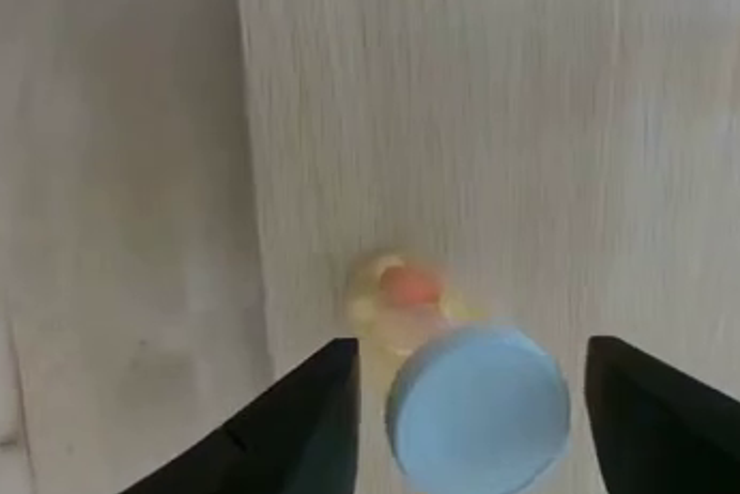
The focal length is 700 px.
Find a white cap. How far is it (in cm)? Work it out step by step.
Pixel: (478, 418)
Endpoints: (396, 457), (560, 375)
Apparent span = √((560 − 396)² + (457 − 375)²) = 183 px
Physical span ≈ 2.6 cm
Depth = focal length × physical span / apparent span = 700 × 2.6 / 183 = 9.9 cm
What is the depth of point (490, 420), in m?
0.097
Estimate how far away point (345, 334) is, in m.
0.154
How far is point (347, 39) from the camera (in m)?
0.139
